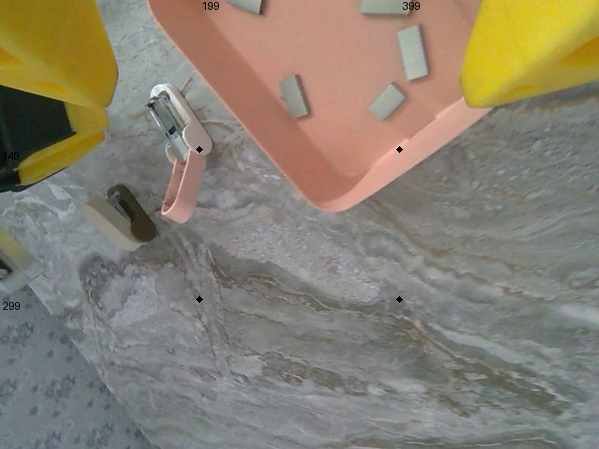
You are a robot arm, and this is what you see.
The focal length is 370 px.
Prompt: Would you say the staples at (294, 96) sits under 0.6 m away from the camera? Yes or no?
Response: yes

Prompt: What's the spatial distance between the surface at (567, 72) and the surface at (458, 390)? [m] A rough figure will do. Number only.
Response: 0.30

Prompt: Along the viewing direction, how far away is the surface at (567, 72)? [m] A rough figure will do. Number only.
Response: 0.07

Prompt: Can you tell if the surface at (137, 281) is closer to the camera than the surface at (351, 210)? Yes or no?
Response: no

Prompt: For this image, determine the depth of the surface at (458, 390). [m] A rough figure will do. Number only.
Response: 0.30

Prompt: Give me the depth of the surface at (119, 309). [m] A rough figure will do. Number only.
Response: 0.48

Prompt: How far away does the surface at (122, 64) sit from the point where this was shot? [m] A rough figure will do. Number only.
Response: 0.30

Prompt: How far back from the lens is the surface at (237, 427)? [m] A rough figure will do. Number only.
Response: 0.49

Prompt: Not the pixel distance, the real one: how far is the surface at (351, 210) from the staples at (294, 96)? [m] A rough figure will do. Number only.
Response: 0.09

